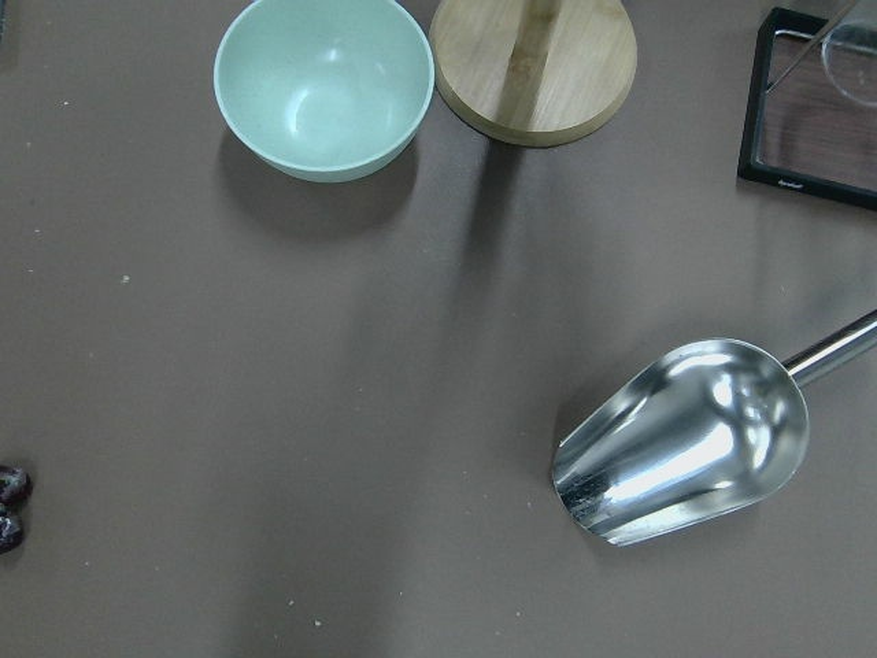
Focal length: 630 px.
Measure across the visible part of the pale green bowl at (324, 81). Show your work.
Physical span ≈ 13.1 cm
Edge pixels: (215, 91), (432, 91)
Span in the image = 432 − 215 = 217 px
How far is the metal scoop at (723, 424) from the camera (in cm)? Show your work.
Physical span ≈ 9.7 cm
Edge pixels: (696, 342), (750, 504)
Span in the image = √((750 − 696)² + (504 − 342)²) = 171 px
Distance from the camera = focal length × physical span / span in the image = 630 × 9.7 / 171 = 35.7 cm
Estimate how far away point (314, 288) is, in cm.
41.6
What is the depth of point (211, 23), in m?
0.458
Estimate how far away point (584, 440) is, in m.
0.379
